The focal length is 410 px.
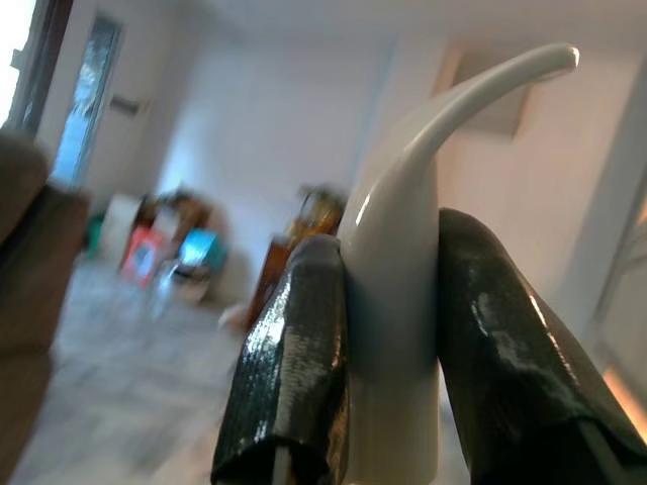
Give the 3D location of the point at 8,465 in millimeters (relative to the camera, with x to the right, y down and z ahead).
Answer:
(-705, 510, 907)

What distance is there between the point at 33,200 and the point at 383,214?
3.245 ft

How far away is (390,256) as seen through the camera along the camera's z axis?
7.6 cm

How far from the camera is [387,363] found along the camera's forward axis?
8.1cm

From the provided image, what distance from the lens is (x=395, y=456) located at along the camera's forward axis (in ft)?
0.29

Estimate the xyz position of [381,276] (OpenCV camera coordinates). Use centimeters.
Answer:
(1.1, 0.8, 7.7)

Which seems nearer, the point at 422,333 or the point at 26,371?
the point at 422,333

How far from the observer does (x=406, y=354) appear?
80 millimetres

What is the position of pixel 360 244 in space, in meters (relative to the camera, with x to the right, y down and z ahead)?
(0.007, 0.001, 0.079)

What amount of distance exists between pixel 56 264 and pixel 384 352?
995 mm

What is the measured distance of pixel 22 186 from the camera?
825mm

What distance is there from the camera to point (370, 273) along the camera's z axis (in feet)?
0.26

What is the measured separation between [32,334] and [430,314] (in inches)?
40.66

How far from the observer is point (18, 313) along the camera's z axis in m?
0.82

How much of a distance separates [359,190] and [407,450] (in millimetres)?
57

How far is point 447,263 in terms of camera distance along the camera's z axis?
0.230ft

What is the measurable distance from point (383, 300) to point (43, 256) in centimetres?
97.9

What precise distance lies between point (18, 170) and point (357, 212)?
3.178 feet

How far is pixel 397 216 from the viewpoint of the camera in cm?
7.7

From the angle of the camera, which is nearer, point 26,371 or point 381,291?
point 381,291

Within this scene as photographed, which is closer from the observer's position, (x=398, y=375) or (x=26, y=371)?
(x=398, y=375)
